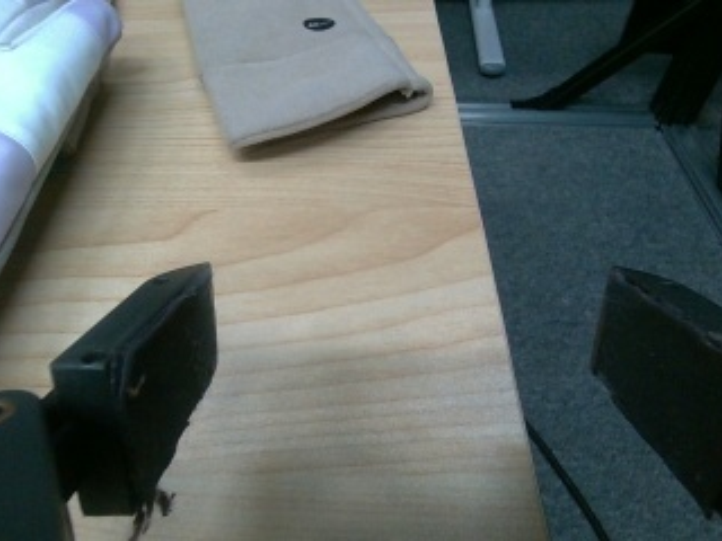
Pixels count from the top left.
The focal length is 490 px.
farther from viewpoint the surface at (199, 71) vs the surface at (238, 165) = The surface at (199, 71)
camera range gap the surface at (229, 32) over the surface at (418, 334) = 9.4 centimeters
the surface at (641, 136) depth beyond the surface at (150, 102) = 96.8 centimeters
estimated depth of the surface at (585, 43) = 147.1 centimeters
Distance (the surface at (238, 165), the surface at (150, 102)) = 6.3 centimeters
